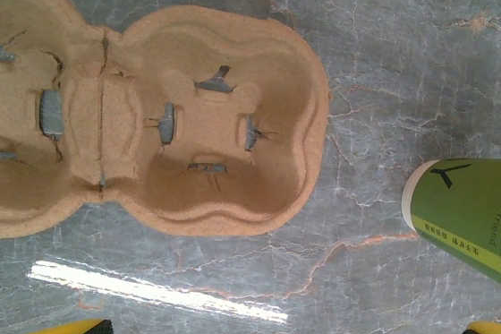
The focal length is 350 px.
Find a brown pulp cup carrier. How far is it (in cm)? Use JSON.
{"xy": [170, 125], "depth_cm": 19.8}
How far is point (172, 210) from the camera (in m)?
0.17
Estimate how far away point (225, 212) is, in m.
0.18
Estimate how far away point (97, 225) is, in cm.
19.7
